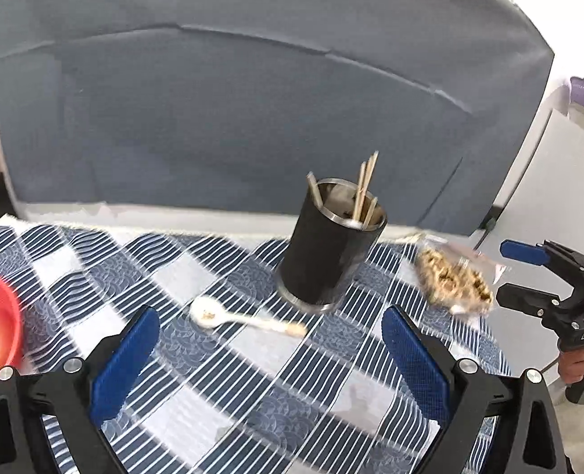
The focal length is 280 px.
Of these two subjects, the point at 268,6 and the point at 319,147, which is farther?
the point at 319,147

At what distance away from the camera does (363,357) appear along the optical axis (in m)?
0.350

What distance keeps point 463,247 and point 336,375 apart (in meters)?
0.389

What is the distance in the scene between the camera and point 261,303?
0.377 meters

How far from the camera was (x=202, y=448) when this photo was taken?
0.212 metres

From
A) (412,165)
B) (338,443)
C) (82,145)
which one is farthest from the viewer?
(412,165)

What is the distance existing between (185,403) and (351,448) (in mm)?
198

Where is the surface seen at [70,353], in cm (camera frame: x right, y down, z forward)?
(-25.8, 14.3, 22.7)

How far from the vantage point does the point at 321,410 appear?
0.918ft

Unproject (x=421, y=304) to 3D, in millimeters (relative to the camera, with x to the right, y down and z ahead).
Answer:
(236, 123, 454)

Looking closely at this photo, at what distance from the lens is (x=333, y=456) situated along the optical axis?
23.7 cm

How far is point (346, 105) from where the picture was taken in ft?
1.285

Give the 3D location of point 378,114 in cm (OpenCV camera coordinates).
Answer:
(14.6, -19.9, 40.9)

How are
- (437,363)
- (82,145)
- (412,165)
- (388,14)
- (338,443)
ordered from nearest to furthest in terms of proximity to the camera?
(437,363), (338,443), (388,14), (82,145), (412,165)

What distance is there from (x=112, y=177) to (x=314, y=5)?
0.417m

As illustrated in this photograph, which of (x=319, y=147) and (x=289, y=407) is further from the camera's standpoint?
(x=319, y=147)

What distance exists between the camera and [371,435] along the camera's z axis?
0.265m

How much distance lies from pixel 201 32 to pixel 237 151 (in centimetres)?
19.5

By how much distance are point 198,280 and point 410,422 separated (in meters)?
0.360

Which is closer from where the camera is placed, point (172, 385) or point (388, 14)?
point (172, 385)

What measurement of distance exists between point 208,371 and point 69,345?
0.583ft

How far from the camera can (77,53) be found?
9.30 inches

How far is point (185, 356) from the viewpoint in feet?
0.941
